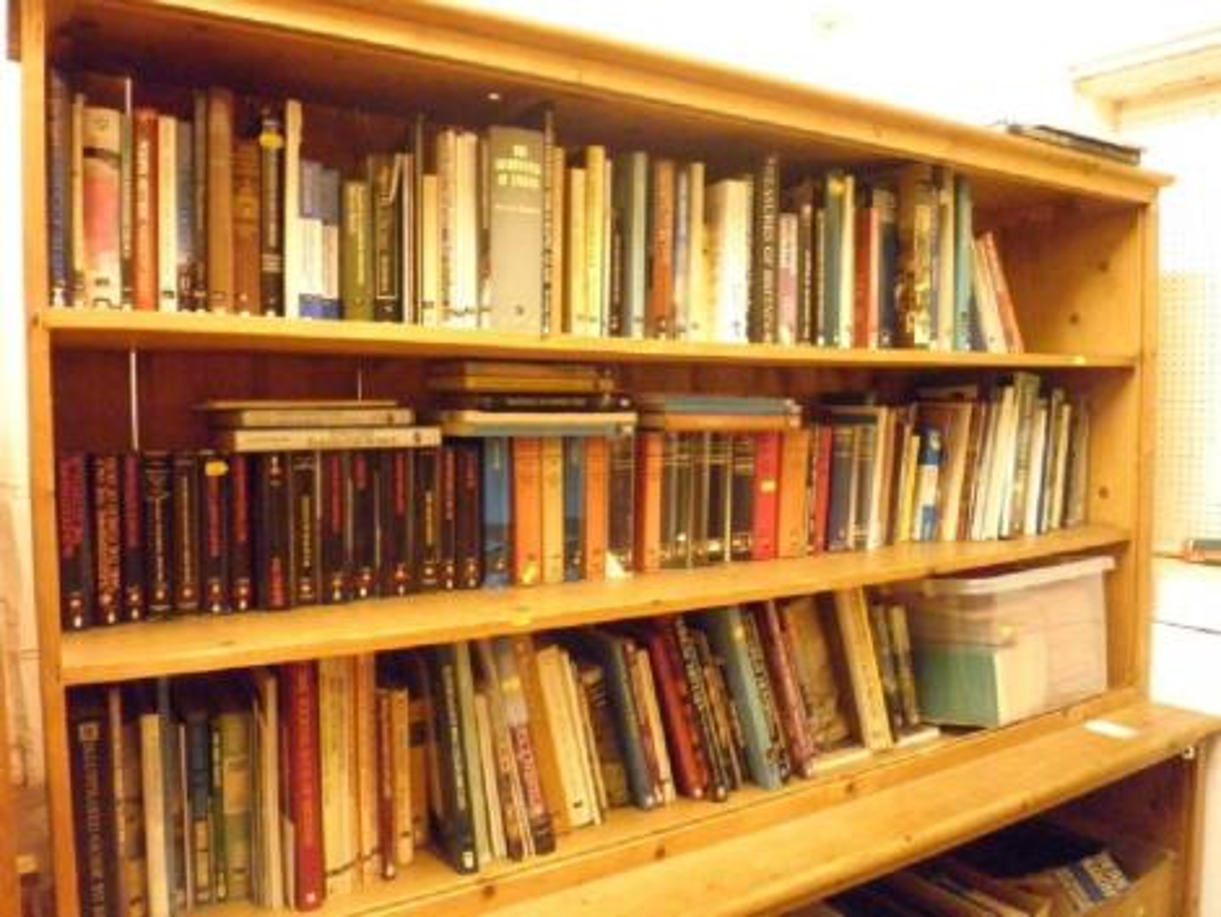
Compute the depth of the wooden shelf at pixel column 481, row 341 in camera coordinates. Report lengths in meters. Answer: 1.55
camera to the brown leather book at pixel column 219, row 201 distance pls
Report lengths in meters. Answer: 1.49
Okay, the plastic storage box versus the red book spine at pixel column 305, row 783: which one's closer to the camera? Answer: red book spine
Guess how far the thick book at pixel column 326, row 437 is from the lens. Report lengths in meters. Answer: 1.58
